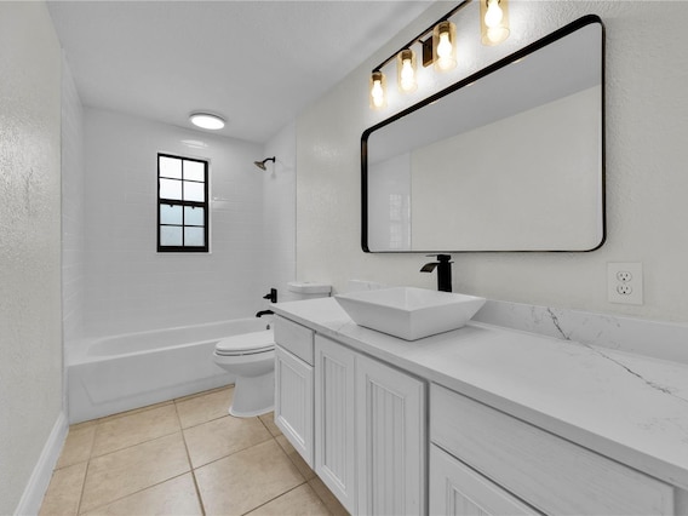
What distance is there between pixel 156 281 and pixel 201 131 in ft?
5.07

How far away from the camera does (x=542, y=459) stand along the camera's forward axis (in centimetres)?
58

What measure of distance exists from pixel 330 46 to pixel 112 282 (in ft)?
8.69

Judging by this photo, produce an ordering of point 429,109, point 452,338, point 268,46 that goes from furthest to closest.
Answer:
point 268,46 → point 429,109 → point 452,338

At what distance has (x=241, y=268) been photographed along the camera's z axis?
11.5ft

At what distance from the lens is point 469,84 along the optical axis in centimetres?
134

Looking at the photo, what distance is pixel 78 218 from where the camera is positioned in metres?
2.54

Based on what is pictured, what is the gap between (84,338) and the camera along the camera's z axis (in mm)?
2727

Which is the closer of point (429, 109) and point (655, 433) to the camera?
point (655, 433)

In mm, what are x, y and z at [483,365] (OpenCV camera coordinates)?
(368, 280, 802)

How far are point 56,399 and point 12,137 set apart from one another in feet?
4.69

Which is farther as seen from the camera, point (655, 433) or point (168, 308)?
point (168, 308)

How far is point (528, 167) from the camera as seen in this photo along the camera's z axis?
3.76 ft

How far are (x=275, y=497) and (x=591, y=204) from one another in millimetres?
1744

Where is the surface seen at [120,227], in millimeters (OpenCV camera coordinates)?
(-1984, -274, 2922)

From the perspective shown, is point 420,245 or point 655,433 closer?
point 655,433

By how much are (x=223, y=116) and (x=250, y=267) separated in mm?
1528

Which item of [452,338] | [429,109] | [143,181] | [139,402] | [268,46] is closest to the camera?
[452,338]

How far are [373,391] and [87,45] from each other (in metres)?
2.53

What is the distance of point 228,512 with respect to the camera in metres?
1.37

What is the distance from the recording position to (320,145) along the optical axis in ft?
7.97

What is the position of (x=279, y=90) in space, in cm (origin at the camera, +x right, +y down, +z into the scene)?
(-48, -127, 241)

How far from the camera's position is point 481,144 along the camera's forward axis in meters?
1.30
